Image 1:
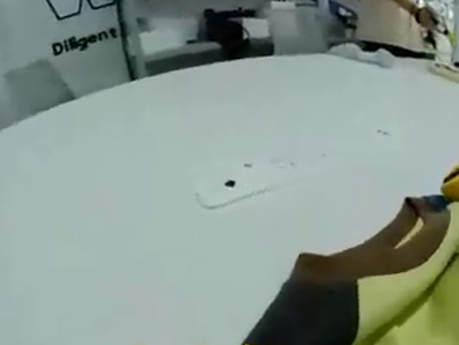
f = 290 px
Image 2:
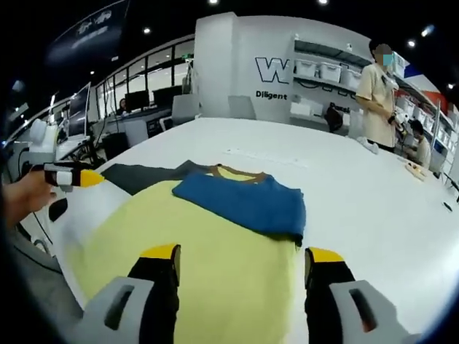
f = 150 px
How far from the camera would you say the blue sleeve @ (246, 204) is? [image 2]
0.280 metres
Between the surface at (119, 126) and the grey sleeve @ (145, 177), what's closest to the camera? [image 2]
the grey sleeve @ (145, 177)
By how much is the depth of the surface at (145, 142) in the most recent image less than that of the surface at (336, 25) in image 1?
1.920 metres
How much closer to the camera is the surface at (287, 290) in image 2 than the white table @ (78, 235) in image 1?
0.072 metres
